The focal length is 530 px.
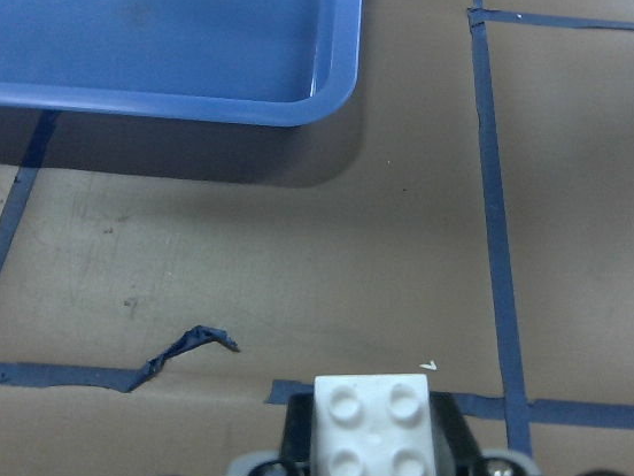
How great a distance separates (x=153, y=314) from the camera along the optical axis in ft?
0.79

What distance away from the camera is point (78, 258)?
0.25m

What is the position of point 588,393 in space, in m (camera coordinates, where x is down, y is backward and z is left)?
(0.067, -0.226, -0.116)

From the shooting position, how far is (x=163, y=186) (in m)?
0.27

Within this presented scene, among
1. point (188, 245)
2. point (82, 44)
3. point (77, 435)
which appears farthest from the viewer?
point (82, 44)

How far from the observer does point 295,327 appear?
0.784 feet

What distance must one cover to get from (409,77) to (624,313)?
0.556 ft

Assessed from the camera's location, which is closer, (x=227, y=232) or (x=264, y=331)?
(x=264, y=331)

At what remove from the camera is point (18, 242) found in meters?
0.26

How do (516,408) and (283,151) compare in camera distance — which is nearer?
(516,408)

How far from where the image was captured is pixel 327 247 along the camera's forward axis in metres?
0.26

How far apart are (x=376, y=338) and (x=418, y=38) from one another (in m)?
0.19

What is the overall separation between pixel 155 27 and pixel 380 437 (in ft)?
0.92

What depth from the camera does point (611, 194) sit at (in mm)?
273

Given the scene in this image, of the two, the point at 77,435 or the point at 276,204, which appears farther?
the point at 276,204

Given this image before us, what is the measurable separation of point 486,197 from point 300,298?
10.9 centimetres

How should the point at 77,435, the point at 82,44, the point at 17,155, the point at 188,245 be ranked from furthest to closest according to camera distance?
the point at 82,44
the point at 17,155
the point at 188,245
the point at 77,435

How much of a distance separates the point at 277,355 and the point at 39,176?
15.4cm

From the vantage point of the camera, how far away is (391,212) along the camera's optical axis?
267mm

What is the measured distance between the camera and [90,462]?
21.3 centimetres

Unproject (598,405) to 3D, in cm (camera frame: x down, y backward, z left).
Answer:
(7.1, -22.4, -12.0)

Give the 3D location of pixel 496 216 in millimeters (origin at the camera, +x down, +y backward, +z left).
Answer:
(-11, -266, -90)

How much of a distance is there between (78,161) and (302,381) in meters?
0.16
